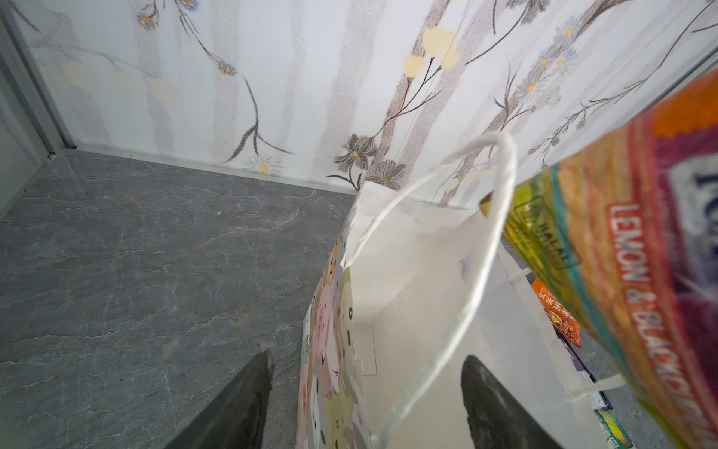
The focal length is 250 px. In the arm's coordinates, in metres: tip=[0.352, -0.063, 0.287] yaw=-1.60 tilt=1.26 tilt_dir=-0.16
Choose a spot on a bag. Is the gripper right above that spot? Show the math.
Bag: at (400, 279)
Going straight down, the gripper lands at: (270, 444)
Error right in the image ≈ 0.100 m
Error up in the image ≈ 0.135 m
Image right, in the arm's axes = (cos(yaw), sin(yaw)) = (cos(-1.60), sin(-1.60)) = (-0.029, -1.000)
Image up, in the arm's axes = (-sin(yaw), cos(yaw)) = (1.000, -0.029)
Move = error right × image right + error up × image up = 0.100 × (-0.029, -1.000) + 0.135 × (1.000, -0.029) = (0.132, -0.104) m
New position = tip + move = (0.352, -0.063) + (0.132, -0.104) = (0.484, -0.167) m
Distance to move = √(0.132² + (-0.104)²) = 0.168 m
Lined up (within 0.02 m)? 0.168 ≥ 0.02, so no
